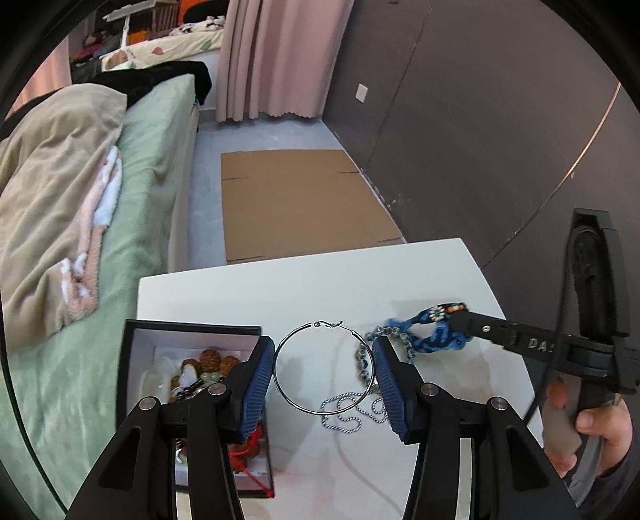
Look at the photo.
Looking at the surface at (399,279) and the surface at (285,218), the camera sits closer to the surface at (399,279).
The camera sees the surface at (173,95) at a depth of 19.8 inches.
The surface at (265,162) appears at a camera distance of 41.9 inches.
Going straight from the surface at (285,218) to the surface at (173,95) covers 24.3 inches.
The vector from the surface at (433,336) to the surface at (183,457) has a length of 9.2 inches.
